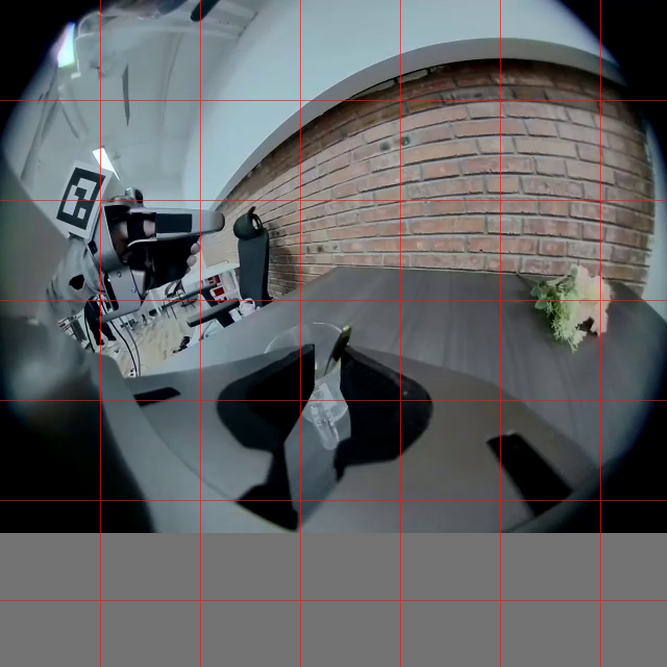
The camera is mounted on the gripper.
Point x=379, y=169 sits 0.49 m from the camera.
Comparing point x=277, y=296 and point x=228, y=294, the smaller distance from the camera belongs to point x=277, y=296.
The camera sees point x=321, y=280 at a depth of 0.59 m.
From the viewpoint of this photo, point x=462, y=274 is 0.41 m away.
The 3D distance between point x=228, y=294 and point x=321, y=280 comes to 1.33 m.
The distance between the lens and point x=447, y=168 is 0.36 m.
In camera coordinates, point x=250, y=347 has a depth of 0.28 m.
